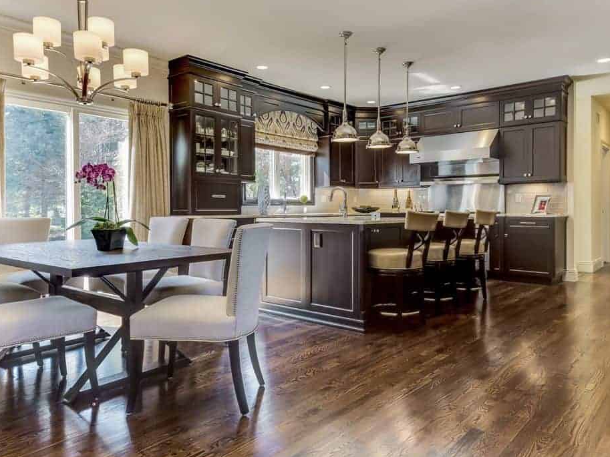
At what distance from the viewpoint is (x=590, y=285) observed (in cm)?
602

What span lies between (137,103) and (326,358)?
3.52m

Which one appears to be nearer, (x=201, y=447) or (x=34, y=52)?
(x=201, y=447)

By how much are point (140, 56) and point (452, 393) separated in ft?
8.76

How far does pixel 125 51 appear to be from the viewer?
9.52 ft

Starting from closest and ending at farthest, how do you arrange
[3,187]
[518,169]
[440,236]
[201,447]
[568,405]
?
[201,447]
[568,405]
[3,187]
[440,236]
[518,169]

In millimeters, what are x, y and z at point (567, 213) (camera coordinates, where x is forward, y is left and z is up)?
(6352, -3588, 211)

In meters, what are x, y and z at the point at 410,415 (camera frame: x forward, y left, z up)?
(2.28, -0.51, -0.90)

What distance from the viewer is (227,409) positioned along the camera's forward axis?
2348 millimetres

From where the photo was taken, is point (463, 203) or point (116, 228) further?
point (463, 203)

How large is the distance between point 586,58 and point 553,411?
4.55m

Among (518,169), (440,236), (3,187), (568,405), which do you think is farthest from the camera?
(518,169)

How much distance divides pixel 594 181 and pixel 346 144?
12.8 ft

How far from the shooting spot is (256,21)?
13.8 feet

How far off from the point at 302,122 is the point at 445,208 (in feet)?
8.59

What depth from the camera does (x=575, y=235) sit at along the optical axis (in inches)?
272

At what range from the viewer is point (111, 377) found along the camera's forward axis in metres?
2.75

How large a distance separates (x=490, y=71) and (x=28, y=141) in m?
5.23

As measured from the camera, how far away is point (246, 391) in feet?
8.46

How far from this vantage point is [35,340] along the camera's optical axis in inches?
89.0

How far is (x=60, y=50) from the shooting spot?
459cm

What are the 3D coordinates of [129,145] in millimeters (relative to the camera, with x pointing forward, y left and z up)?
(5075, 1873, 890)

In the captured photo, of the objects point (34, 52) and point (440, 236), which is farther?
point (440, 236)
